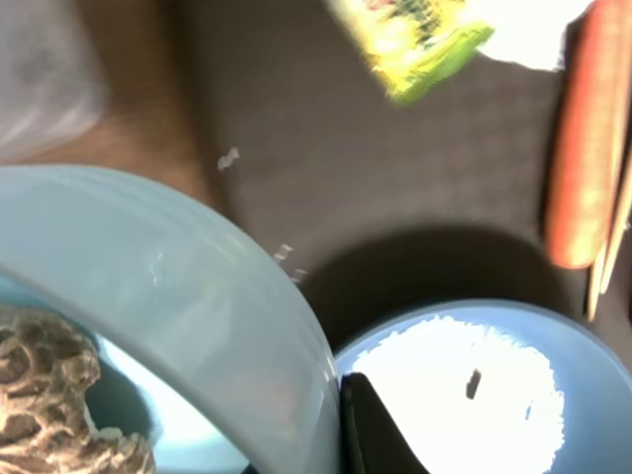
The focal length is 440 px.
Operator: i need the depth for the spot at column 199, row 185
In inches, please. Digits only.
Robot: 9.5
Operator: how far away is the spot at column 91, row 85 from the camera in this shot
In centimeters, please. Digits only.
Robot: 22.9
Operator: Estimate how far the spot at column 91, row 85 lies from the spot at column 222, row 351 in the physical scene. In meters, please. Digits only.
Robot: 0.215
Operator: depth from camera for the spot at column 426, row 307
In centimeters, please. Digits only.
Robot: 24.0
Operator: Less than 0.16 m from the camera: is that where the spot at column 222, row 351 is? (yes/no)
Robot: Yes.
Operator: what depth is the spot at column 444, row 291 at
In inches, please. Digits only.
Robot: 9.9
